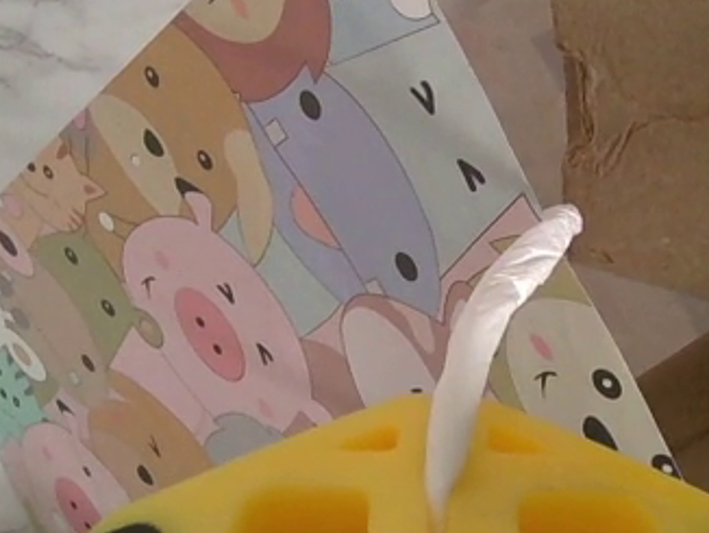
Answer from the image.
Input: What planar nudge makes the fingers point straight at the white bag handle at pixel x=473, y=338, in cm? Use a full sentence.
Output: To face the white bag handle at pixel x=473, y=338 head-on, the hand should translate 0 cm right and 2 cm up.
